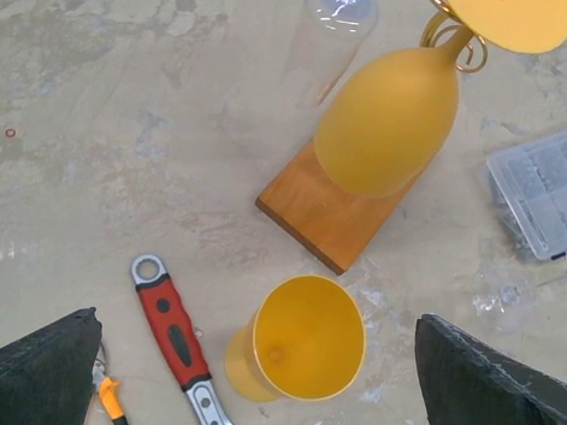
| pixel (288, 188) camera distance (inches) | 21.7 |
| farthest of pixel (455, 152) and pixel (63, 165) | pixel (455, 152) |
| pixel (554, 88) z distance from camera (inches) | 28.8 |
